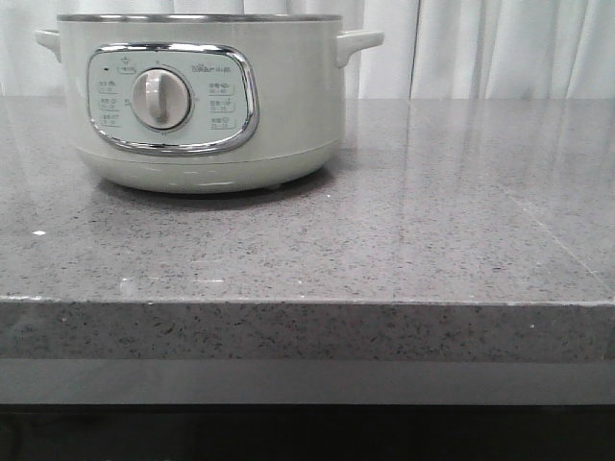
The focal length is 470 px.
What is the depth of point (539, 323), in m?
0.25
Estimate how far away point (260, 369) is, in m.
0.29
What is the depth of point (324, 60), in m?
0.37
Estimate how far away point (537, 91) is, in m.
0.83
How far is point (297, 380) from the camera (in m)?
0.30
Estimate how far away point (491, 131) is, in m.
0.85
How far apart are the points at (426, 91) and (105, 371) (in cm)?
71.1
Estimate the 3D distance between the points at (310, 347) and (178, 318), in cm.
7.4
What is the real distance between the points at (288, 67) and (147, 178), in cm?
13.1
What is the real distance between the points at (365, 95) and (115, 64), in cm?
57.7
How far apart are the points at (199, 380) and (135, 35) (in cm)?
23.0
